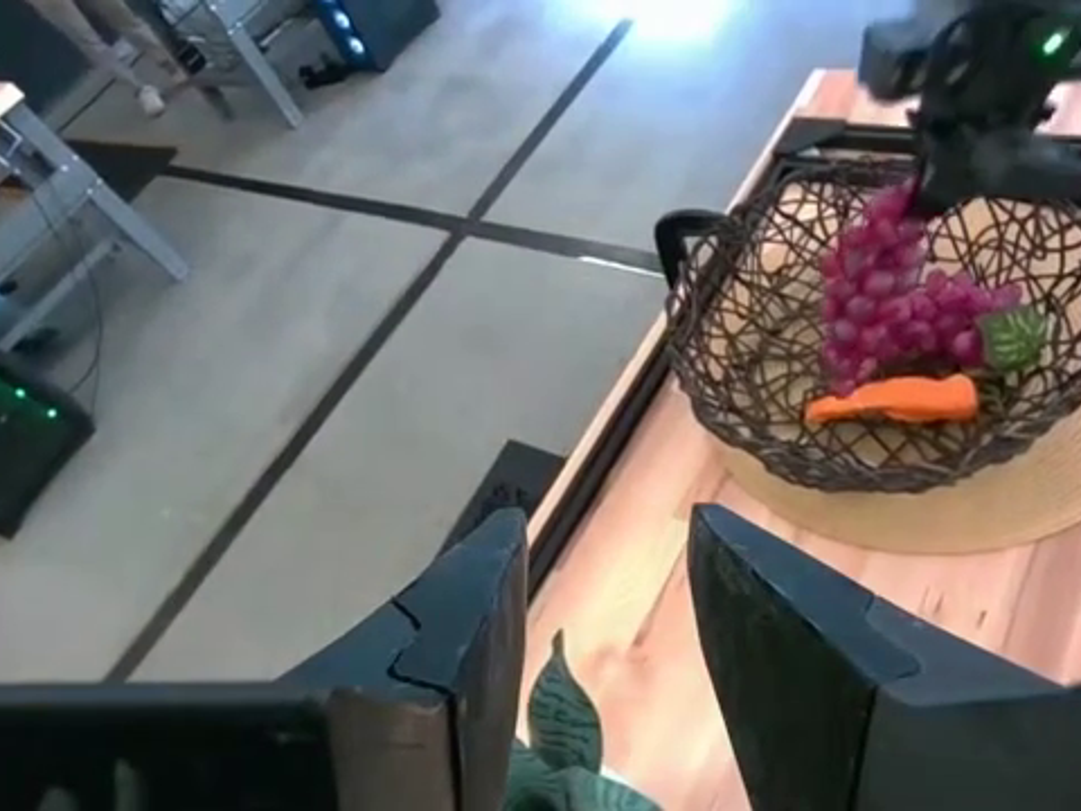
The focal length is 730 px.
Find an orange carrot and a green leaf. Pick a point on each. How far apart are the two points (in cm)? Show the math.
Orange carrot: at (901, 397), depth ≈ 56.4 cm
Green leaf: at (1012, 327), depth ≈ 54.3 cm
Offset across the image ≈ 9.0 cm
Depth offset = 56.4 − 54.3 = 2.1 cm
Total distance = √(offset across the image² + depth offset²) = √(9.0² + 2.1²) = 9.2 cm
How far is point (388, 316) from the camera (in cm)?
226.7
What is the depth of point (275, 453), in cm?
209.6
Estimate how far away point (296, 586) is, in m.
1.797
